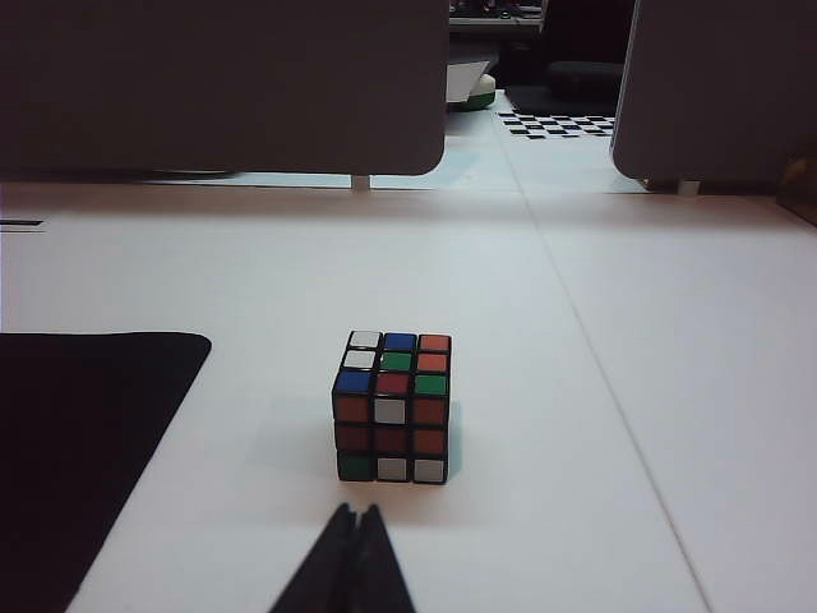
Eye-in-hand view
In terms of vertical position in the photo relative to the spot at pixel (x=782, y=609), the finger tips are further up.
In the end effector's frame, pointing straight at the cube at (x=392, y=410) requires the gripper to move down.
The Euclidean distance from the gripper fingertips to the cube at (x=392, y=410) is 18.5 cm.
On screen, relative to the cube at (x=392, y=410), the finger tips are lower.
